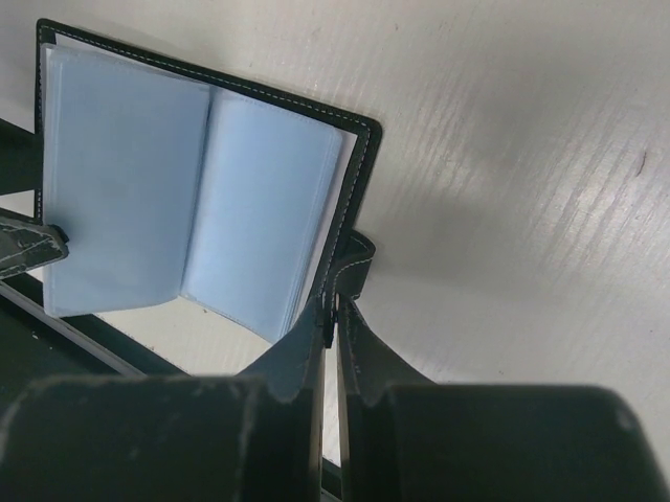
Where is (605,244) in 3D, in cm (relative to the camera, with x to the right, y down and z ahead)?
(8.5, -0.4, 12.7)

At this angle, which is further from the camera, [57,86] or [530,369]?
[530,369]

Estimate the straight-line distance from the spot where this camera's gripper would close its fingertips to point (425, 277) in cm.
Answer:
3.6

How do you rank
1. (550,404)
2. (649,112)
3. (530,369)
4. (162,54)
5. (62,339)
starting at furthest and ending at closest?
1. (62,339)
2. (162,54)
3. (530,369)
4. (649,112)
5. (550,404)

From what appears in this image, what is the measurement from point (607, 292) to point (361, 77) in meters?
0.11

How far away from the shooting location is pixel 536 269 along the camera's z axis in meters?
0.14

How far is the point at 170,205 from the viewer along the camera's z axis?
165mm

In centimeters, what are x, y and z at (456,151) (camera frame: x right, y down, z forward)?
(4.1, -3.5, 13.7)

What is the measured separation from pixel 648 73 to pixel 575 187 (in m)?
0.04

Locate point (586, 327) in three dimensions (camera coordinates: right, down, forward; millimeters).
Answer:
(84, 24, 135)

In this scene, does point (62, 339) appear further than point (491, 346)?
Yes

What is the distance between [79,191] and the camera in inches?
5.44

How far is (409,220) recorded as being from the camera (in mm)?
148

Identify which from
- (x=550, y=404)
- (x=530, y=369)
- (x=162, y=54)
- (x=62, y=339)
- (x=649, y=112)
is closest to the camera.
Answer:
(x=550, y=404)

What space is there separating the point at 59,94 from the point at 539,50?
0.482ft

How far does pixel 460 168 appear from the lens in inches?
5.42

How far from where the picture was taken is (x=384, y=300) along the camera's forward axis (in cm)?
16.0

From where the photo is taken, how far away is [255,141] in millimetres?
154

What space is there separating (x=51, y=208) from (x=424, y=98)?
13.0cm

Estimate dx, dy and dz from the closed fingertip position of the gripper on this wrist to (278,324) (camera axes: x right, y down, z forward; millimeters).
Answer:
(-22, 11, 21)

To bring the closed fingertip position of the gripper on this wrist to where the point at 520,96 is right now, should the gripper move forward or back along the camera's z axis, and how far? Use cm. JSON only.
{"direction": "back", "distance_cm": 2.3}

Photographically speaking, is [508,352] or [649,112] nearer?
[649,112]

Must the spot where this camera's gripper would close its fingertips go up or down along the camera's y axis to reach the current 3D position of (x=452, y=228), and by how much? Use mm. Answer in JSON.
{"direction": "up", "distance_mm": 27}

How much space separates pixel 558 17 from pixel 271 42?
0.10m

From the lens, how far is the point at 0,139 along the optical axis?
164 millimetres

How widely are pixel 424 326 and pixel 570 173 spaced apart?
0.07 meters

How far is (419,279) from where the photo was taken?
0.15 m
